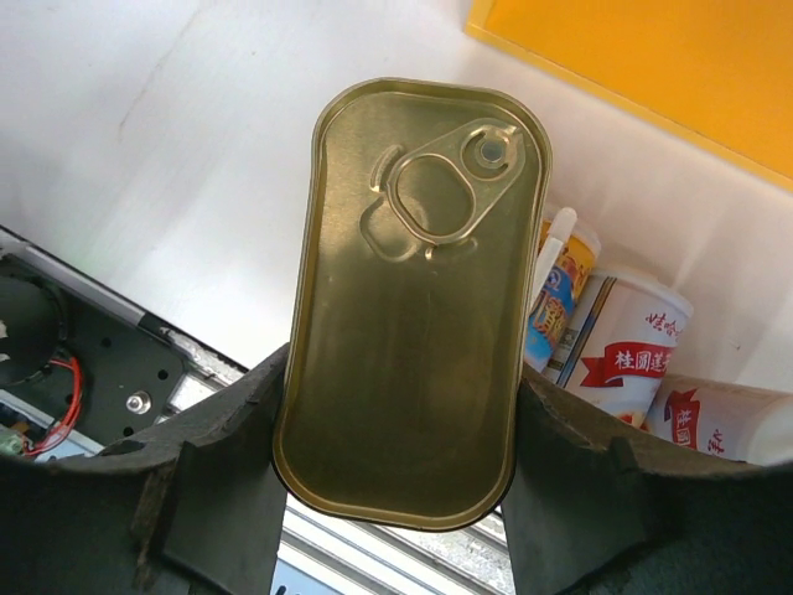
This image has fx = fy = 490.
Determine the physical width of the gold-lidded tin. Report lengths in m. Just the number.
Answer: 0.053
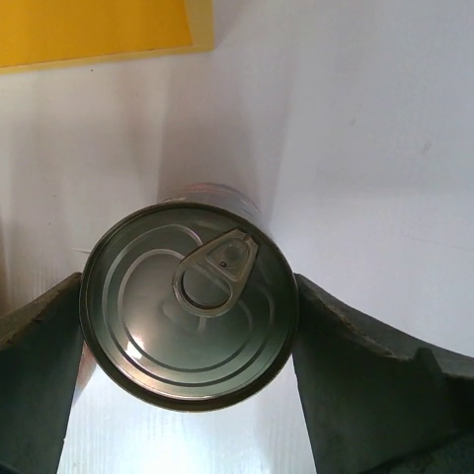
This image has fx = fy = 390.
Determine the physical width of the dark grey can. Report lengths in m. Just the number.
Answer: 0.070
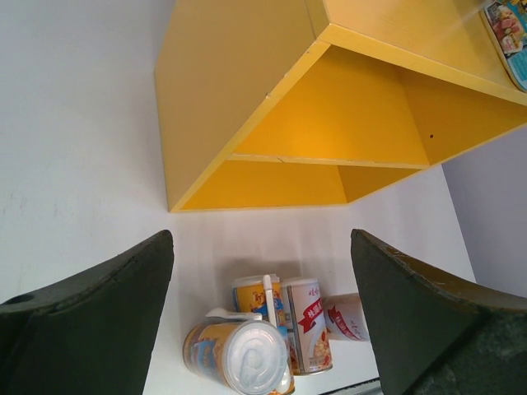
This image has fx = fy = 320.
Determine the physical width of the white-red can at x=310, y=351. Report lengths in m. Just the number.
Answer: 0.053
